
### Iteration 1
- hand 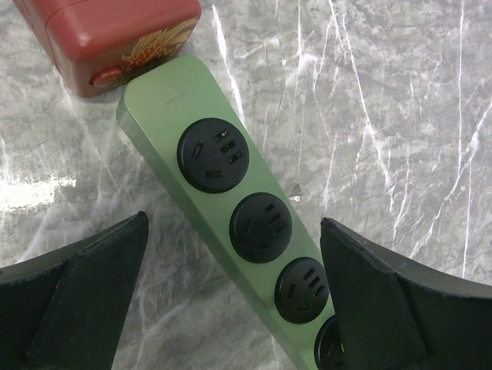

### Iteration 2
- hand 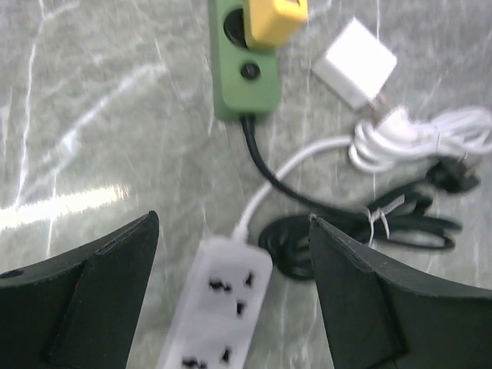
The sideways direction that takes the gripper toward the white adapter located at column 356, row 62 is right.
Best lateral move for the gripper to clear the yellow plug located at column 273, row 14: left.
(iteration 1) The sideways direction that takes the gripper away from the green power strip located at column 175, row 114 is right.
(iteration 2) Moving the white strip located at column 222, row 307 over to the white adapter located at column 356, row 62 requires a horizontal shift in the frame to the right.
